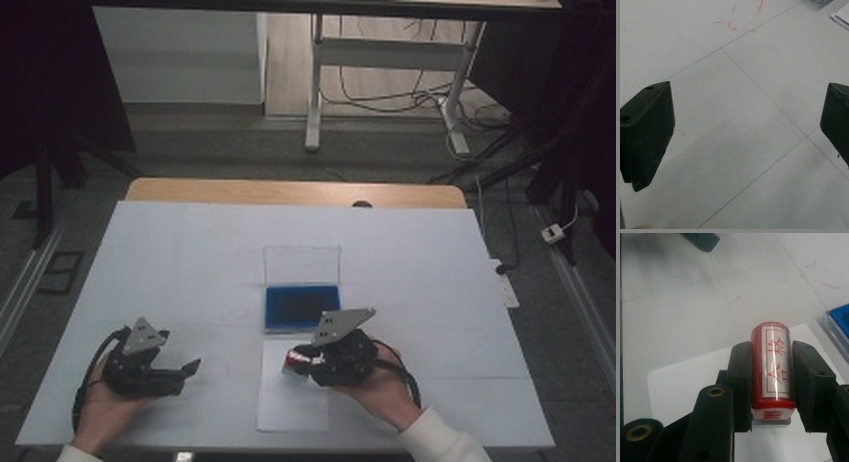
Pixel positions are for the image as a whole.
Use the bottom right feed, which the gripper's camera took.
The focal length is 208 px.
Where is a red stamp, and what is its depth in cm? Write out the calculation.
Location: (772, 365)
Edge pixels: (772, 322), (774, 420)
Size in the image = sqrt((774 - 772)^2 + (420 - 322)^2) = 98 px
True size ≈ 4.7 cm
Depth = focal length * true size / size in the image = 208 * 4.7 / 98 = 10.0 cm
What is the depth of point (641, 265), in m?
0.252
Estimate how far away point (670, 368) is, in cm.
17.5
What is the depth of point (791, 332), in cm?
19.1
